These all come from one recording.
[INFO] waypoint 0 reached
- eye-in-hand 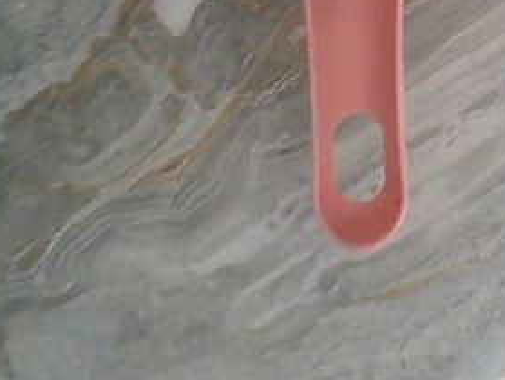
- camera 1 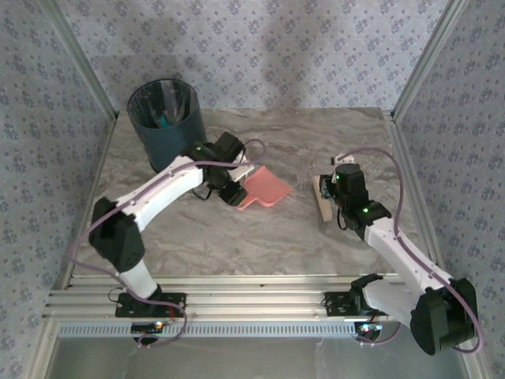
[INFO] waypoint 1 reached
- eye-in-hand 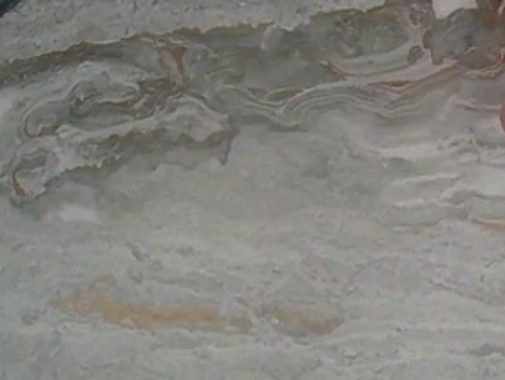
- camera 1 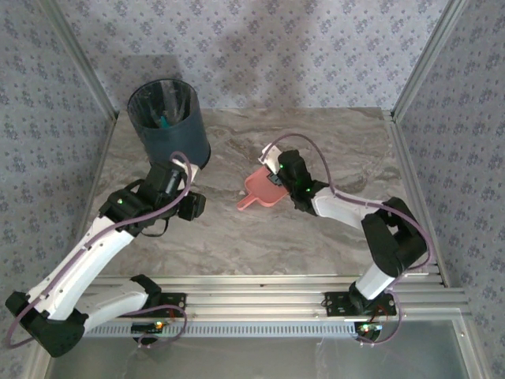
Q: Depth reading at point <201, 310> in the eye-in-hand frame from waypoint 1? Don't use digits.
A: thirty-two centimetres
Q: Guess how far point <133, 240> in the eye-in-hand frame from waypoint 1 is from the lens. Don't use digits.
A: thirty-three centimetres
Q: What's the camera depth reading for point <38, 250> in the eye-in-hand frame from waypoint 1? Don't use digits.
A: thirty-three centimetres
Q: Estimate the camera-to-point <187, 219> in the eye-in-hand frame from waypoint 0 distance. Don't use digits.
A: twenty-three centimetres
